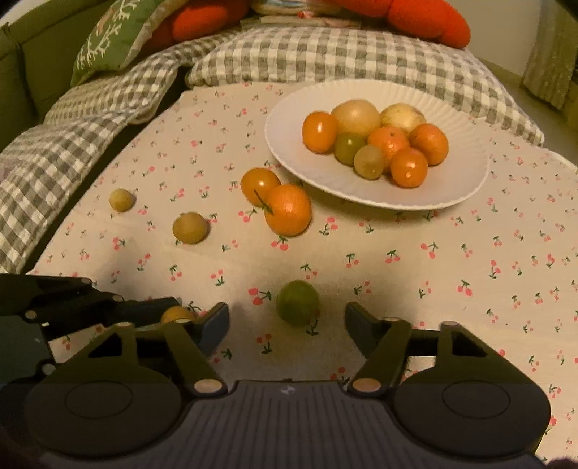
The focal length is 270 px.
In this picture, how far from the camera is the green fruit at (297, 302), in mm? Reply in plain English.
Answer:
The green fruit at (297, 302) sits 157 millimetres from the camera.
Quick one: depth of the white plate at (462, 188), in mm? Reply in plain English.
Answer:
The z-distance from the camera to the white plate at (462, 188) is 168 millimetres.
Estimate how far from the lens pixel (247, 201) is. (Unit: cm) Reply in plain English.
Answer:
In this image, the depth of pixel (247, 201) is roughly 23 centimetres.
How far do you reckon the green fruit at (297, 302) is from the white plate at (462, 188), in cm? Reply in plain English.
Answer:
The estimated distance from the white plate at (462, 188) to the green fruit at (297, 302) is 15 centimetres.
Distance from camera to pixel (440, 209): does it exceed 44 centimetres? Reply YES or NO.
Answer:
NO
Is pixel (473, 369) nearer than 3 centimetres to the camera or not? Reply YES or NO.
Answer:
NO
